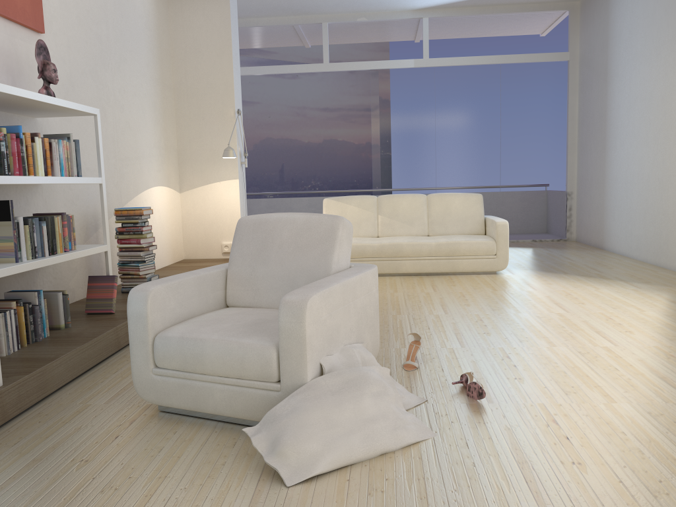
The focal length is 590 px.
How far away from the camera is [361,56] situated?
16085 mm

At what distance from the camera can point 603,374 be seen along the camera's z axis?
2.97 m

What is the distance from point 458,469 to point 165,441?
3.77 ft

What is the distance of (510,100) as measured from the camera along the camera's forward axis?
8984 mm

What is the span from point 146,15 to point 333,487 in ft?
18.1

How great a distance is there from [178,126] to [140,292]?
4.60 m

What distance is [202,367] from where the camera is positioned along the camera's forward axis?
8.13 ft

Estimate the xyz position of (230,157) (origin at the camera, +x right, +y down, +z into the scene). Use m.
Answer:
(-1.15, -1.03, 6.26)

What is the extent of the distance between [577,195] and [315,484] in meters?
8.14

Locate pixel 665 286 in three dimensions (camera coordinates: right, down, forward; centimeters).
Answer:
(293, 29, 525)

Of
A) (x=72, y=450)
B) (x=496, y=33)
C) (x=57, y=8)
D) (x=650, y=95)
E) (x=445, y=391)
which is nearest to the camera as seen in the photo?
(x=72, y=450)

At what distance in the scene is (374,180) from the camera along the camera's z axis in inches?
366

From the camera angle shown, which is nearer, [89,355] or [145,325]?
[145,325]

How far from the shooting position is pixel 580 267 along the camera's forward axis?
6461 mm

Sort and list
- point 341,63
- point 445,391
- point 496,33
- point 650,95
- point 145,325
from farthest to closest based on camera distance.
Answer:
point 496,33 → point 341,63 → point 650,95 → point 445,391 → point 145,325

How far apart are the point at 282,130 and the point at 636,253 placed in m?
9.37

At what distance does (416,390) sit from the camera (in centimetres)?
283

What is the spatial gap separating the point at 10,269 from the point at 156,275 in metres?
1.92

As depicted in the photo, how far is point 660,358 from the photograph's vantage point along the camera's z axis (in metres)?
3.21

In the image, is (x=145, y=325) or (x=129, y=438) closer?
(x=129, y=438)

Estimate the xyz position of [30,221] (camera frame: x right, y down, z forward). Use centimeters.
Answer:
(-173, -18, 329)

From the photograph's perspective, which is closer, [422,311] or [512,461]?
[512,461]

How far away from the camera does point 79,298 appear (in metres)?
4.56
